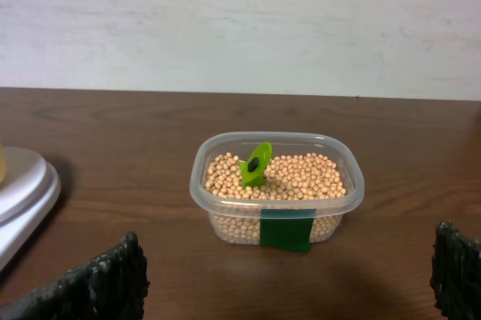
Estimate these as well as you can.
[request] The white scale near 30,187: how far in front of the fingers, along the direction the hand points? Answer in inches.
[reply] 6.7
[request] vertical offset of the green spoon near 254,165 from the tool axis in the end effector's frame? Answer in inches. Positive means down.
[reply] 1.2
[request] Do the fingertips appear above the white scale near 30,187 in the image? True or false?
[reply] false
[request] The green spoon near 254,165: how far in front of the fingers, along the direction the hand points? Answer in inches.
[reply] 5.3
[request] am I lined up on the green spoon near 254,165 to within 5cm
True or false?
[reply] true
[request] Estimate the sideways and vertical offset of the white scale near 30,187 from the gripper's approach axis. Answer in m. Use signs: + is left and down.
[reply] (0.247, 0.071)
